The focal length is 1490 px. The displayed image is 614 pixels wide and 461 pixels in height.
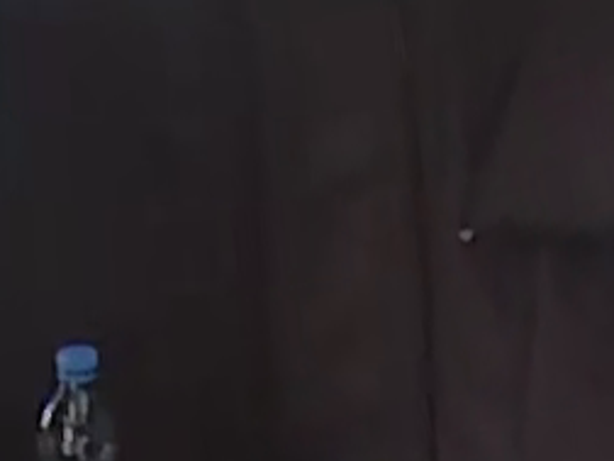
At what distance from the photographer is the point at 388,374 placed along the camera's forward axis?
1565 mm

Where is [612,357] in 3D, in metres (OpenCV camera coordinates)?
(0.314, 0.130, 1.508)

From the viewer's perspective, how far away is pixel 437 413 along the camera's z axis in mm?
1580

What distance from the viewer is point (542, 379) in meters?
1.497

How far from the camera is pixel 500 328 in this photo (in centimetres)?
157.3

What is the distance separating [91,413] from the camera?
118.0cm

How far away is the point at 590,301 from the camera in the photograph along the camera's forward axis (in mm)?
1444

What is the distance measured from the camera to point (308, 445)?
1.548 m

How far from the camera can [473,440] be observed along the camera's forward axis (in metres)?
1.542

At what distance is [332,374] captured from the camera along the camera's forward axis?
1560mm
